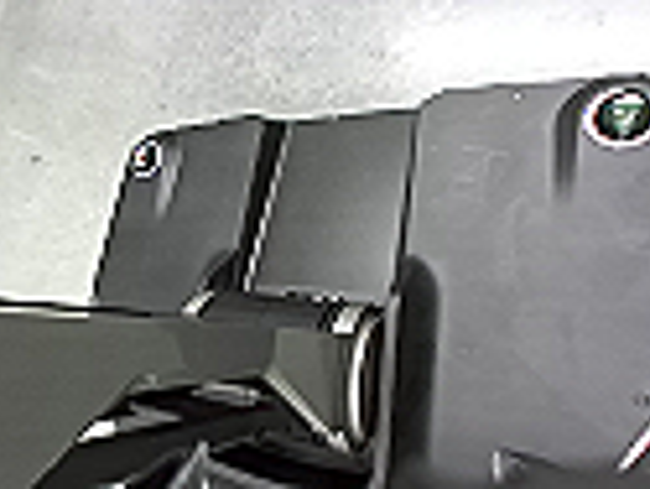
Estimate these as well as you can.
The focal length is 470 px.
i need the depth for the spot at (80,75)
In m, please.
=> 1.162 m.
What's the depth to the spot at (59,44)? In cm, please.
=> 121.9 cm.
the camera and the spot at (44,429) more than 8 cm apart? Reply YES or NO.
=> YES.
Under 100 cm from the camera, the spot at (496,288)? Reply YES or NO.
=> YES.
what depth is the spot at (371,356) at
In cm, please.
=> 37.6 cm.
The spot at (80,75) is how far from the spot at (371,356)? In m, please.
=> 1.157 m.
